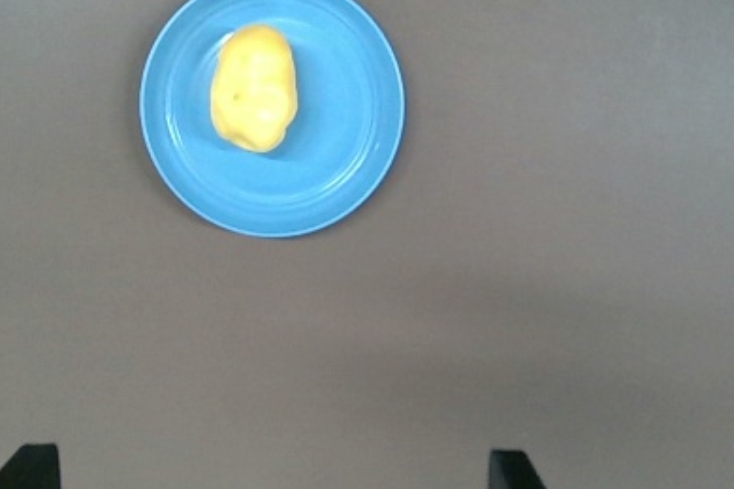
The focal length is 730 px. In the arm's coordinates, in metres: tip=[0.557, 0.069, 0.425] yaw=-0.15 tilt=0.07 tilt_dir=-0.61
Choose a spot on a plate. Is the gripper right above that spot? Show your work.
Plate: at (296, 189)
Where the gripper would land: (277, 201)
Offset right in the image: about 0.015 m
Offset up in the image: about 0.009 m
Image right, in the arm's axes = (cos(yaw), sin(yaw)) = (cos(-0.15), sin(-0.15)) = (0.989, -0.149)
Image up, in the arm's axes = (-sin(yaw), cos(yaw)) = (0.149, 0.989)
Move = offset right * image right + offset up * image up = 0.015 * (0.989, -0.149) + 0.009 * (0.149, 0.989) = (0.016, 0.007) m
New position = tip + move = (0.557, 0.069) + (0.016, 0.007) = (0.573, 0.076) m
Distance to move = sqrt(0.016^2 + 0.007^2) = 0.017 m
Lined up (within 0.02 m)? 0.017 < 0.02, so yes
